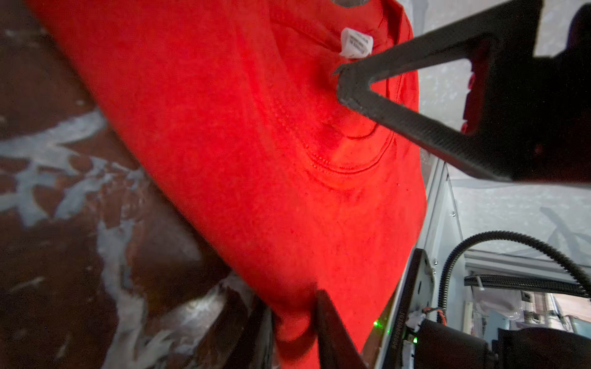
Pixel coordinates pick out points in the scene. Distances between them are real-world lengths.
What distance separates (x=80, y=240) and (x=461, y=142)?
141mm

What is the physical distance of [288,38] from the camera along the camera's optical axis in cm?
10.1

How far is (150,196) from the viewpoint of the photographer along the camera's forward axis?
0.076 meters

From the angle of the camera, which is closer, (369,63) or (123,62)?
(123,62)

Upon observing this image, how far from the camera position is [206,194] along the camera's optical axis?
0.262ft

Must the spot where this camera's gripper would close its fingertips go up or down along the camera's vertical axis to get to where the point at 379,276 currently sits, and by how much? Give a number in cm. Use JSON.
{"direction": "down", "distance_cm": 1.8}

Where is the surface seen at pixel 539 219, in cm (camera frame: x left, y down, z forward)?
(-44.2, 6.0, 37.3)

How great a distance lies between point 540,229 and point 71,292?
61.7 cm

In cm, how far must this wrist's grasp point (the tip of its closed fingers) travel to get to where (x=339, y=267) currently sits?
4.5

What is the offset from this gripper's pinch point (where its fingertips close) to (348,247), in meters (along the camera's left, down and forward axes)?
(-0.037, -0.011, 0.044)

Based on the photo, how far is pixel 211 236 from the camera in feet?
0.277

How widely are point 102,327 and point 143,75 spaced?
7.6cm

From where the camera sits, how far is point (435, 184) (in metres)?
0.338

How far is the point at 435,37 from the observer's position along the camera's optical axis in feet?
0.289

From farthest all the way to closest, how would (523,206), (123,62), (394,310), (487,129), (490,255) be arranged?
(490,255) > (523,206) > (394,310) > (487,129) > (123,62)

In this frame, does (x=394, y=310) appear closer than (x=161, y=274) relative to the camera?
No

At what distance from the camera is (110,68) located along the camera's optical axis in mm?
63

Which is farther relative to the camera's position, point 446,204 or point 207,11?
point 446,204

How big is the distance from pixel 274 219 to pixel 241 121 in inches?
1.64

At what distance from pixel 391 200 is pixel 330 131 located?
0.097 metres

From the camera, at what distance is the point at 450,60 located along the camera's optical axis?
95 mm

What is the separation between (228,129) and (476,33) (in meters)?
0.106

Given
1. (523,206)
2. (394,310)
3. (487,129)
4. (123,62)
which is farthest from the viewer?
(523,206)

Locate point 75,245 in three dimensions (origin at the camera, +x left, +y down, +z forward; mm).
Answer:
(66, 18, 63)

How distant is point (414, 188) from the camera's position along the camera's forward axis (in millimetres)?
217

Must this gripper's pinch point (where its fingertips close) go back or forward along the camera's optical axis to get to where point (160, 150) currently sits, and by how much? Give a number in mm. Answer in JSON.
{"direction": "back", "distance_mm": 22}

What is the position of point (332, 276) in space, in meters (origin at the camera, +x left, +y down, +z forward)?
(-0.022, 0.052, 0.124)
